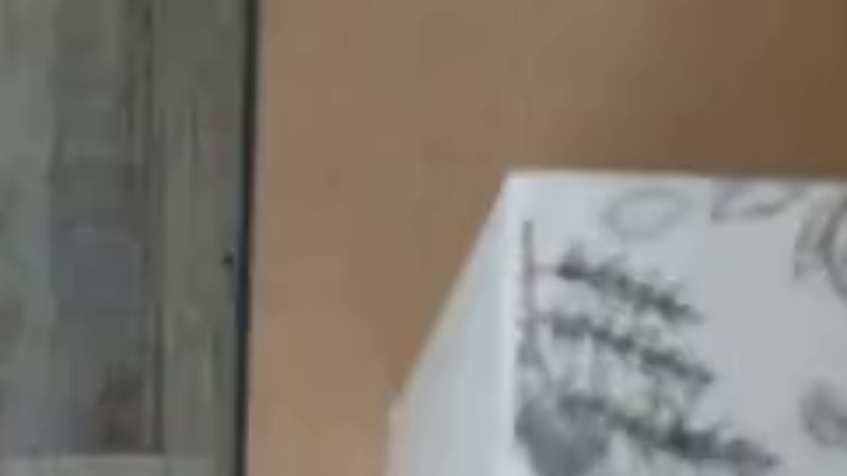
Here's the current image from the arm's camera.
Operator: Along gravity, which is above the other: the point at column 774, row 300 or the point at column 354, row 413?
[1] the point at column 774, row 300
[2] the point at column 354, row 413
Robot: 1
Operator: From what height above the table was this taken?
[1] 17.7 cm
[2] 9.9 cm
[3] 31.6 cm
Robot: 3
